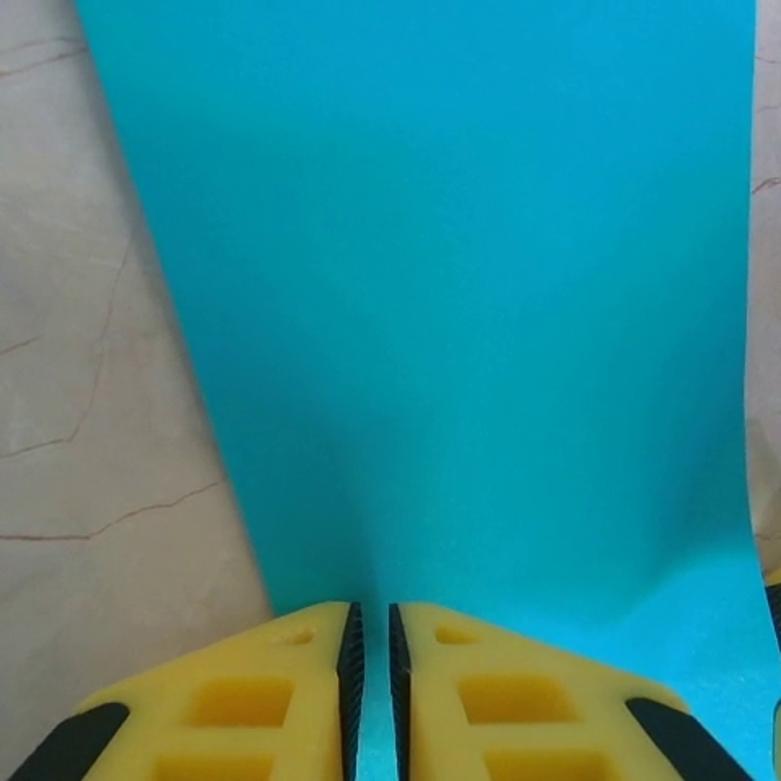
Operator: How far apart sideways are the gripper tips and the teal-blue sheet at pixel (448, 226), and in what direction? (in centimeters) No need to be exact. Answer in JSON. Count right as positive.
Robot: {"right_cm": 1}
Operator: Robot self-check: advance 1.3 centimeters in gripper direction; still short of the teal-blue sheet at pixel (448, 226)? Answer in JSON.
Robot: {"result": true}
